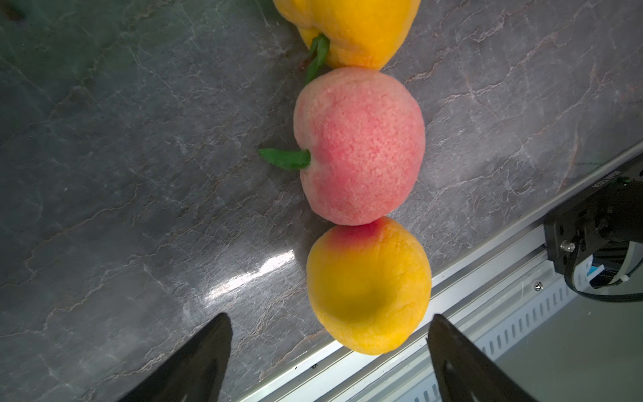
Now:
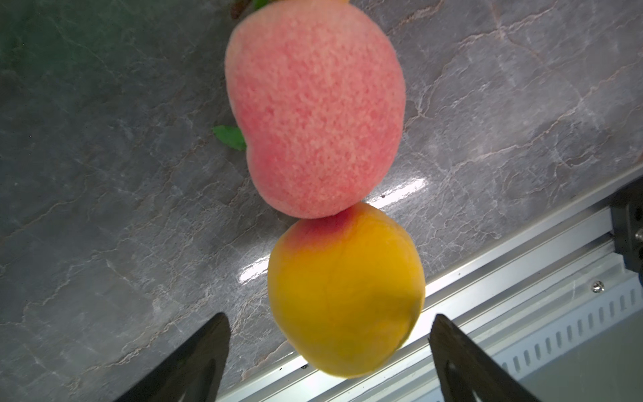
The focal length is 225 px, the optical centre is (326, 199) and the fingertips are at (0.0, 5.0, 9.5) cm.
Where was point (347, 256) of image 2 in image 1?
[383, 254]
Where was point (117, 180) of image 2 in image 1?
[166, 190]
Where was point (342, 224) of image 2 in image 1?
[374, 231]
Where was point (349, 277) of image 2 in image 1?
[385, 269]
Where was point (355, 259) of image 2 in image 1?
[389, 256]
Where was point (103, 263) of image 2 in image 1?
[140, 267]
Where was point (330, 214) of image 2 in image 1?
[367, 222]
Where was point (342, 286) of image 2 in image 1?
[381, 276]
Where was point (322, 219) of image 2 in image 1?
[357, 227]
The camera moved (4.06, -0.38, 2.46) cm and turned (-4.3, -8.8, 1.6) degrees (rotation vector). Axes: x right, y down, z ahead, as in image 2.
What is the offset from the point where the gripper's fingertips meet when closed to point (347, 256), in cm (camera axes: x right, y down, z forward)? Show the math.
In image 1: (383, 254)
Lens distortion: small
Corrected for the turn = (383, 254) rotated by (4.3, 8.8, -1.6) degrees = (422, 237)
Shift in x = 422 − 347 = 75 px
Pixels from centre = 422 − 326 = 96 px
Depth = (focal length × move right − pixels from centre × move ahead) / shift = (225 × 4.06 − 96 × 2.46) / 75 = (913.5 − 236.16) / 75 = 677.34 / 75 = 9.0 cm
Right of the camera ≈ 0.9 cm
Down from the camera ≈ 2.1 cm
From the fingertips = (right, down, depth) − fingertips = (0.9, 2.1, 9.0) − (0.0, 5.0, 9.5) = (0.9, -2.9, -0.5) cm
Would the fingertips close on that exact spot? no
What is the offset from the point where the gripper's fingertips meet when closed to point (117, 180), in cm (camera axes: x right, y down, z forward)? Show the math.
In image 1: (166, 190)
Lens distortion: small
Corrected for the turn = (166, 190) rotated by (4.3, 8.8, -1.6) degrees = (212, 178)
Shift in x = 212 − 117 = 95 px
Pixels from centre = 212 − 326 = -114 px
Depth = (focal length × move right − pixels from centre × move ahead) / shift = (225 × 4.06 − (-114) × 2.46) / 95 = (913.5 − (-280.44)) / 95 = 1193.94 / 95 = 12.6 cm
Right of the camera = (x − centre x) × depth / focal length = (117 − 326) × 12.6 / 225 = -11.7 cm
Down from the camera = (y − centre y) × depth / focal length = (180 − 199) × 12.6 / 225 = -1.1 cm
From the fingertips = (right, down, depth) − fingertips = (-11.7, -1.1, 12.6) − (0.0, 5.0, 9.5) = (-11.7, -6.1, 3.1) cm
Would the fingertips close on that exact spot? no
